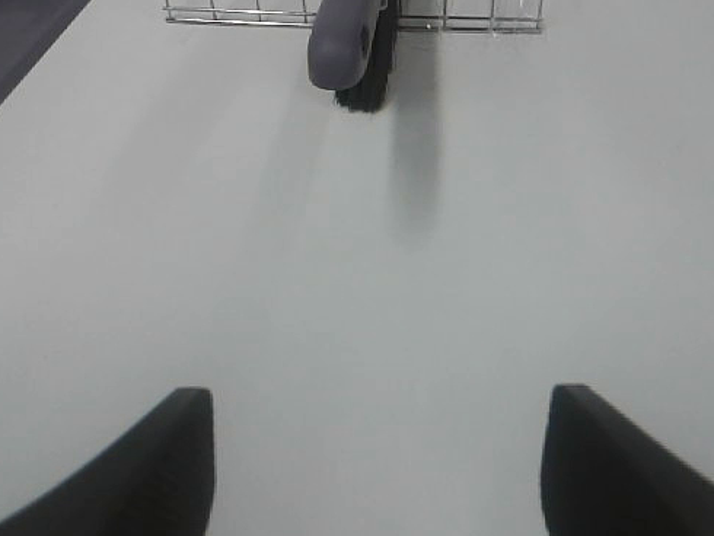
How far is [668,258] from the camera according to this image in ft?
1.384

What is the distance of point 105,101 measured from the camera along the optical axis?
20.76 inches

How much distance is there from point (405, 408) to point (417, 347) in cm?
3.6

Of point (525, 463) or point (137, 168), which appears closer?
point (525, 463)

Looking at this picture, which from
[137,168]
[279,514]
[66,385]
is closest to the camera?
[279,514]

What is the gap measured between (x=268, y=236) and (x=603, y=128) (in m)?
0.237

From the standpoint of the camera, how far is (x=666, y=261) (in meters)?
0.420

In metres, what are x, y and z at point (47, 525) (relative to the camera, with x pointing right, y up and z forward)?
(-0.033, -0.028, 0.081)

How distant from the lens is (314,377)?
38.6cm

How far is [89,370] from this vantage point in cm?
39.5

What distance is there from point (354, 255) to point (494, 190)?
0.102 metres

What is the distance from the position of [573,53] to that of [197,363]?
35.6 cm

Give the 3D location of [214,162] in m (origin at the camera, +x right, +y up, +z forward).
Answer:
(-0.094, 0.070, 0.485)

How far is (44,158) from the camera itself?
494 mm

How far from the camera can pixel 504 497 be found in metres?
0.344

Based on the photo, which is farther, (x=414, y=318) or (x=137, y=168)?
(x=137, y=168)

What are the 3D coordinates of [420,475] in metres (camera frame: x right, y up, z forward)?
(0.030, -0.099, 0.352)

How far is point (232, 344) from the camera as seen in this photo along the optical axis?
0.400 m

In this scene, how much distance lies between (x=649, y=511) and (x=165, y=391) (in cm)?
32.9

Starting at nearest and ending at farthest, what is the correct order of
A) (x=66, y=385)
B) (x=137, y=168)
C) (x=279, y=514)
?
(x=279, y=514), (x=66, y=385), (x=137, y=168)

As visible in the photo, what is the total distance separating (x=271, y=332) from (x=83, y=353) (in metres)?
0.101

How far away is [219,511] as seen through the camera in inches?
13.65

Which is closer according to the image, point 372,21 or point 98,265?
point 372,21
